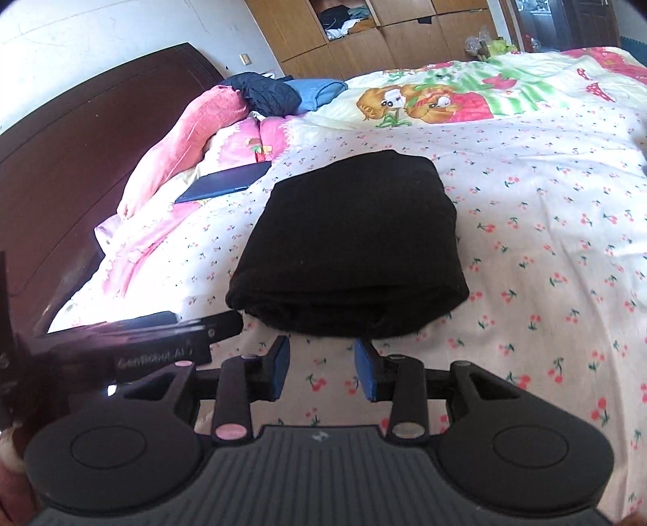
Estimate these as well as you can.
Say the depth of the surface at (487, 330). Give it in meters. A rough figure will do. Approx. 0.20 meters
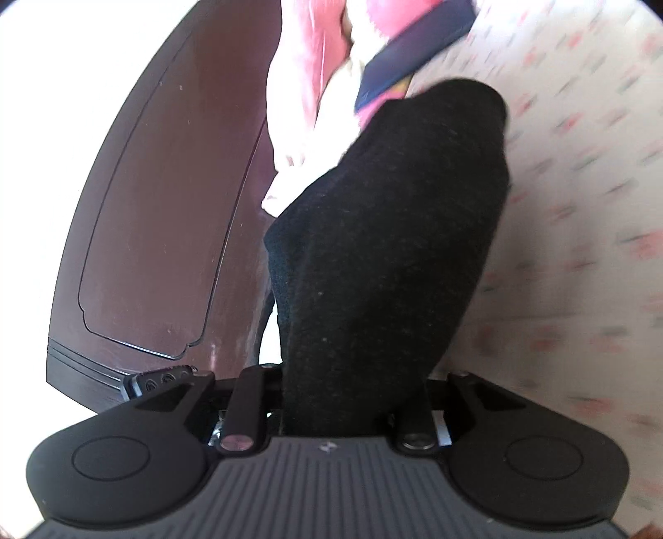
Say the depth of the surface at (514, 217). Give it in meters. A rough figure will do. Approx. 0.15 meters
